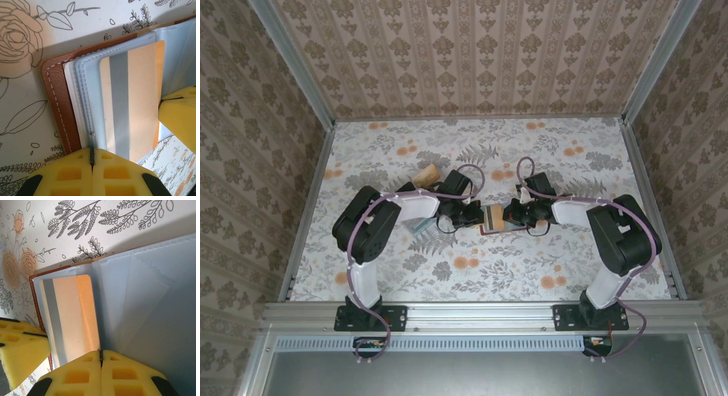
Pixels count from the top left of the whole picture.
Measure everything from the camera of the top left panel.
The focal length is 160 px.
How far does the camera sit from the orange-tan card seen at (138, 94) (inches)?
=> Around 3.9 inches.
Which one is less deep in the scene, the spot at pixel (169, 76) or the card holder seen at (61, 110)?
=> the card holder seen at (61, 110)
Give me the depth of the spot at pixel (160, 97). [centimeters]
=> About 11.8 centimeters.
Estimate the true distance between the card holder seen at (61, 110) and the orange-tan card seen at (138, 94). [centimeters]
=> Somewhere around 4.9 centimeters.
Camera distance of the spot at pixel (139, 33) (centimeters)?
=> It's 9.9 centimeters away.
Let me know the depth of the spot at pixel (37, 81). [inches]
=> Its depth is about 2.6 inches.
